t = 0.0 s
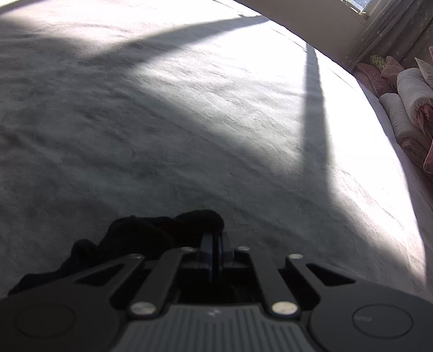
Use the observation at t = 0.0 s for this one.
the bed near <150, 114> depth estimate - 23.1 centimetres
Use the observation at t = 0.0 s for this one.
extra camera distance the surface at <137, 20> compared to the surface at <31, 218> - 25.8 centimetres
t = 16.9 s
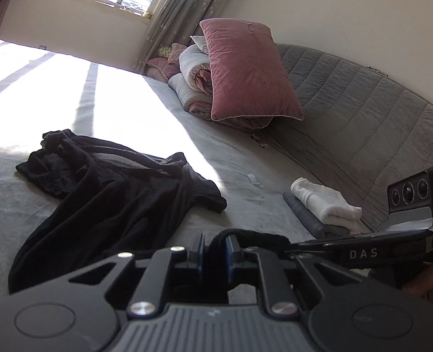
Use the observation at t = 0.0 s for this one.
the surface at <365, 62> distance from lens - 174.1 centimetres
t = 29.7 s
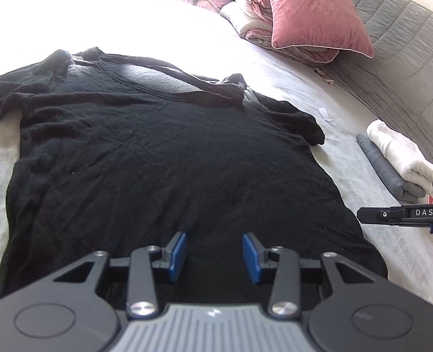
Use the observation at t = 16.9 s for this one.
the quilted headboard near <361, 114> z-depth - 97.5 centimetres
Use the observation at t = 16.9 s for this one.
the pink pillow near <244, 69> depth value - 98.2 centimetres
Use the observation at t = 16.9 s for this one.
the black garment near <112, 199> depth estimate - 32.6 centimetres
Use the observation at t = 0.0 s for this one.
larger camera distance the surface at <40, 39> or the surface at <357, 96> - the surface at <357, 96>
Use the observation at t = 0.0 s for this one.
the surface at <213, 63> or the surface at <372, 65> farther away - the surface at <372, 65>
